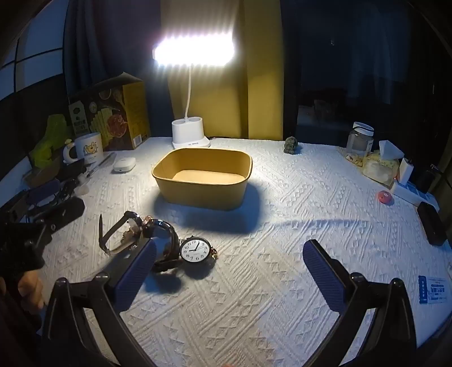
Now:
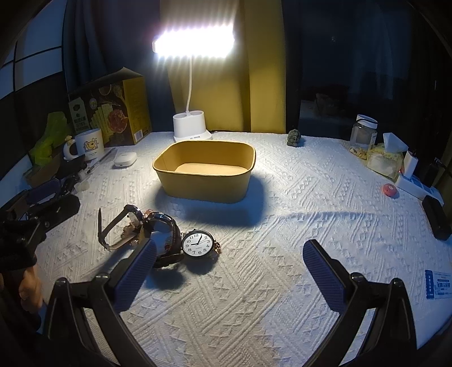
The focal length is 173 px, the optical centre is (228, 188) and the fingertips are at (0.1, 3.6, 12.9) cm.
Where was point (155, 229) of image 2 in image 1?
[154, 234]
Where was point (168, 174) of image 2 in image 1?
[167, 181]
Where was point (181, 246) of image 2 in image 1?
[179, 252]
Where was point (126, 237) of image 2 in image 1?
[125, 242]
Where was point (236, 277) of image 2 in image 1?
[232, 282]
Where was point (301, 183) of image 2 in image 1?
[296, 191]
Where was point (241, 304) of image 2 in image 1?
[236, 308]
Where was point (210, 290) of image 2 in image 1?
[207, 294]
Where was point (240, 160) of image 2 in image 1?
[237, 168]
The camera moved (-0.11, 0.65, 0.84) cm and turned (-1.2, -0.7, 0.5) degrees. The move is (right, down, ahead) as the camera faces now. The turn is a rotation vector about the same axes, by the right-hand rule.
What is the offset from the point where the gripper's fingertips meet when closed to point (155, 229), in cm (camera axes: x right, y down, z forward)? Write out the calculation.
Match in image 1: (154, 234)
Lens distortion: small
With the camera's turn undone = (154, 234) rotated by (1.2, 0.7, -0.5) degrees = (157, 231)
Disparity in x = 157 - 155 = 2 px, too small to triangulate
Depth by eye ~ 21.8 cm
Right of the camera ~ -10.0 cm
Down from the camera ~ 5.5 cm
Offset = (right, down, depth) - fingertips = (-10.0, 5.5, 21.8) - (0.1, 3.6, 12.9) = (-10.1, 1.9, 8.9) cm
Is that point where the fingertips would close? no
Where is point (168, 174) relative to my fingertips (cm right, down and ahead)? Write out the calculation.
Match in image 1: (167, 181)
Lens distortion: small
With the camera's turn undone = (167, 181) rotated by (1.2, 0.7, -0.5) degrees = (169, 178)
Disparity in y = 178 - 174 = 4 px, too small to triangulate
Depth by eye ~ 24.3 cm
Right of the camera ~ -8.9 cm
Down from the camera ~ -2.1 cm
Offset = (right, down, depth) - fingertips = (-8.9, -2.1, 24.3) - (0.1, 3.6, 12.9) = (-9.0, -5.7, 11.4) cm
Is that point where the fingertips would close? no
